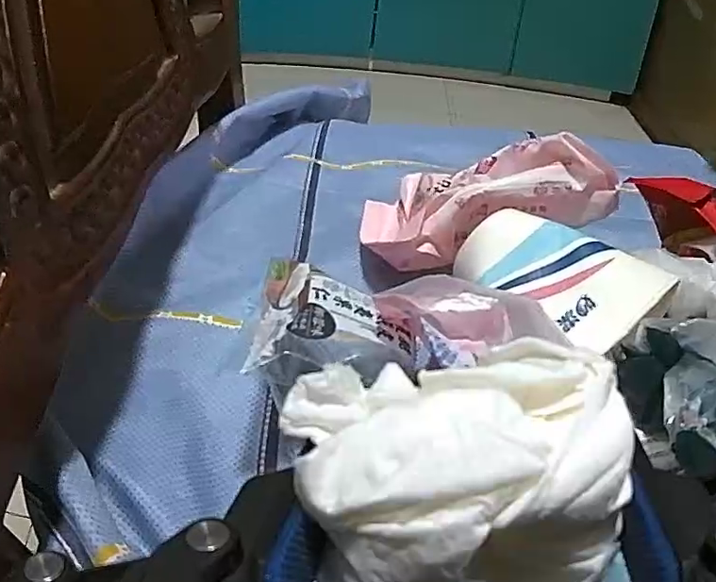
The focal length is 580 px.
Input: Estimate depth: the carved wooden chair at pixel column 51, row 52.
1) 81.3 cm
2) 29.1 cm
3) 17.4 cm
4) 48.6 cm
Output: 3)
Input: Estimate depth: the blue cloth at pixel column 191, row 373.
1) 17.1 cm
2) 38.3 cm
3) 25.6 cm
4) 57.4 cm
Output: 3)
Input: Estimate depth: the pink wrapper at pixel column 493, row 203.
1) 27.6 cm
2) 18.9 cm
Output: 1)
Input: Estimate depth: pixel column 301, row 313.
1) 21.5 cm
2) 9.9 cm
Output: 1)
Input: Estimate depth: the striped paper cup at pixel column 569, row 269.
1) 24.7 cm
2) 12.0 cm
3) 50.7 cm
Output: 1)
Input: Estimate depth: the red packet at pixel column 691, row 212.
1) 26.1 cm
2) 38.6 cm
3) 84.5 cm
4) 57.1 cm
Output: 1)
